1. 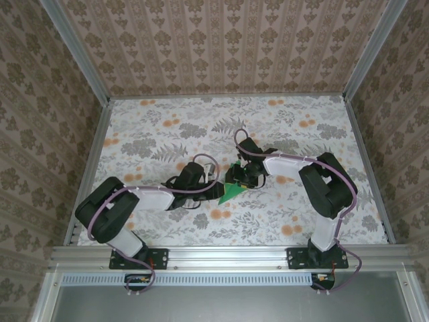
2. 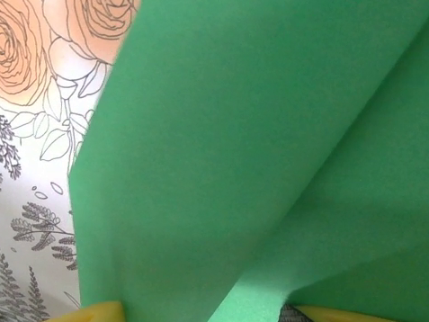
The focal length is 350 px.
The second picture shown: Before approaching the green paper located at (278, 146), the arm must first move 1.2 centimetres right and 5.0 centimetres up.
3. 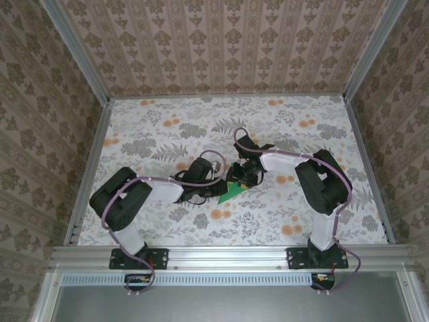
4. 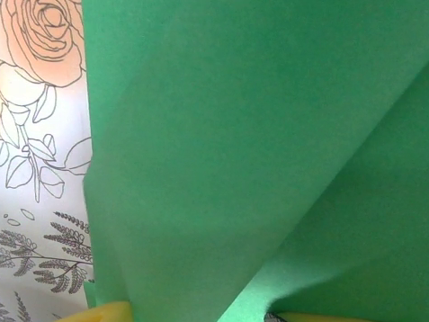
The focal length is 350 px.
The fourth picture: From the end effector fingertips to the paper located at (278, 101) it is 6.0 centimetres.
